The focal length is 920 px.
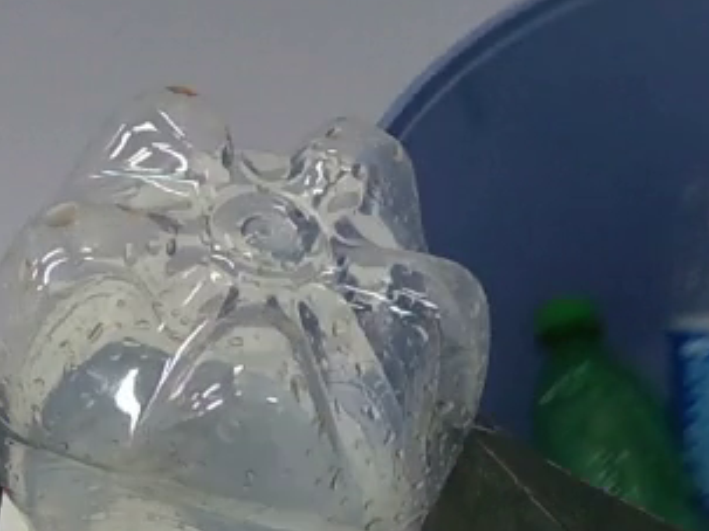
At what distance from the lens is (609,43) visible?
0.385 meters

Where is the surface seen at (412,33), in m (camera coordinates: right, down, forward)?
(0.040, -0.164, 0.669)

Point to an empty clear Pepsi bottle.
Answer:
[230,373]

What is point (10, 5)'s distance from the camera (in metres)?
0.580

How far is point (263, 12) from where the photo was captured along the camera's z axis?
0.628 metres

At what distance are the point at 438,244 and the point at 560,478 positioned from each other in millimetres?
278

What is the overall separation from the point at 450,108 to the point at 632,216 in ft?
0.380

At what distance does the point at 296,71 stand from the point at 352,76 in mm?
43

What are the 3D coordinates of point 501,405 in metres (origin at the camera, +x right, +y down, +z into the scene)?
(0.065, 0.064, 0.426)

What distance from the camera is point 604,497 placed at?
0.100 metres

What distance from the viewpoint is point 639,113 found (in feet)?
1.330

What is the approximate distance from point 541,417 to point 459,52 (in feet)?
0.562

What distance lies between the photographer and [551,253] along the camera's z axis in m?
0.436

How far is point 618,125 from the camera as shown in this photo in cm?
40.8

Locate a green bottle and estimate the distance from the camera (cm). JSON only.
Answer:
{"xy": [607, 417], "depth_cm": 41.2}

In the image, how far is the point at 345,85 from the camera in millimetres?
690
